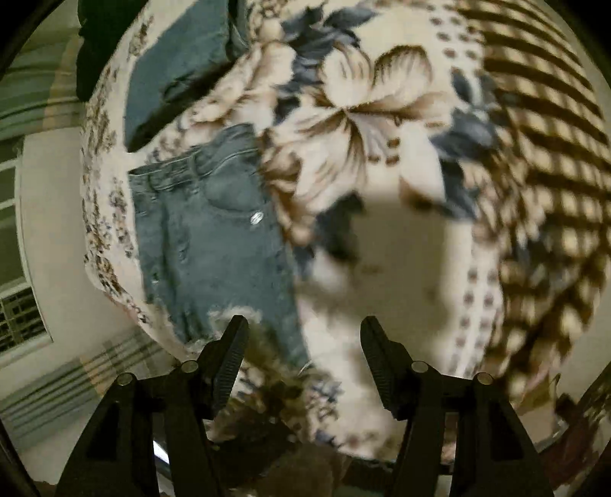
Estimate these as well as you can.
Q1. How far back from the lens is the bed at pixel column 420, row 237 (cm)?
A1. 13.4 centimeters

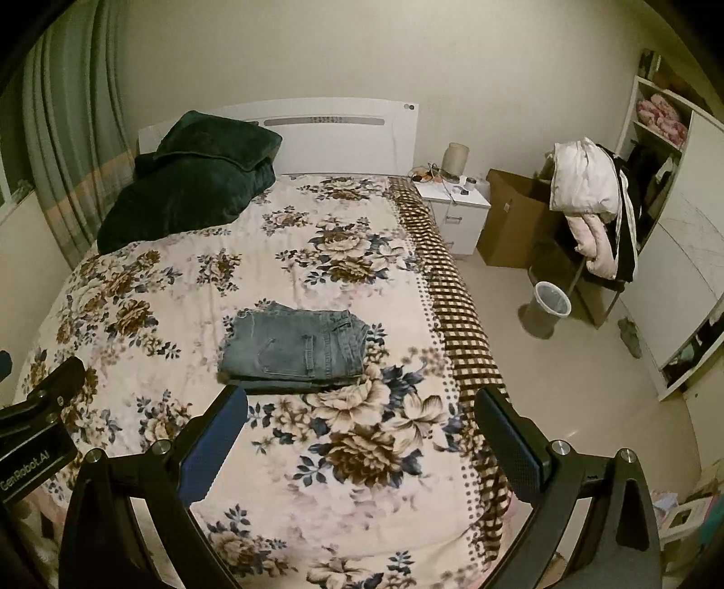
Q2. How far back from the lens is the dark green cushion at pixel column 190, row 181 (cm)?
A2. 98.4 centimeters

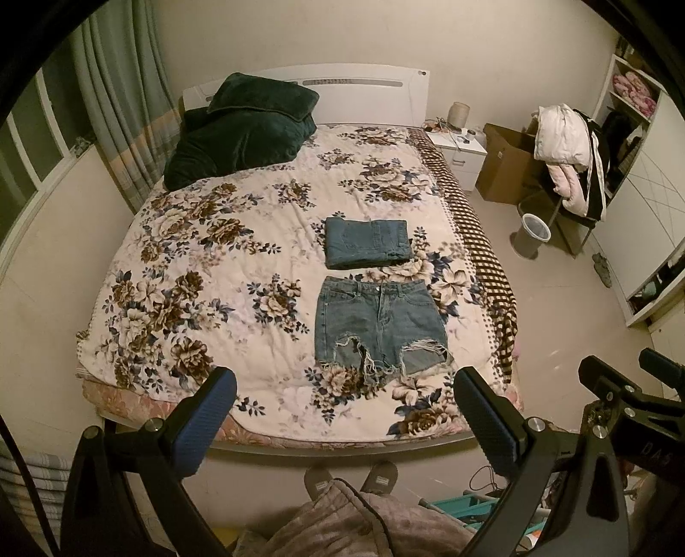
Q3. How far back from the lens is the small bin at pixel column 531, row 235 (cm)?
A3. 144.7 centimeters

